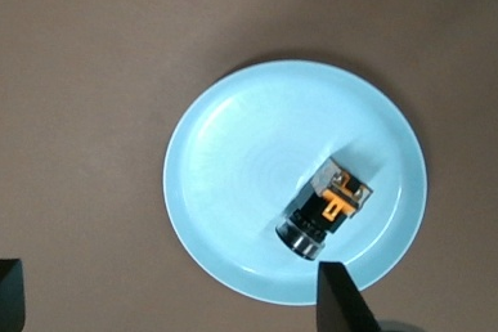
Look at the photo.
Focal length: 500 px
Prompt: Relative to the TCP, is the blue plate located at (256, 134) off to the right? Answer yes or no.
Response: Yes

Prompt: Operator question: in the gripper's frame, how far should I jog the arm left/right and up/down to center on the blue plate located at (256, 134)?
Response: Right: 4.9cm / up: 2.0cm

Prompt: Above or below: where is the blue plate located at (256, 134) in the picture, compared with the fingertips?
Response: Above

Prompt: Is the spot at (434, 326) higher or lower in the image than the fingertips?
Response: Lower

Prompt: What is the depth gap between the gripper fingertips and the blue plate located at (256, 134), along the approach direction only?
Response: 20.0cm

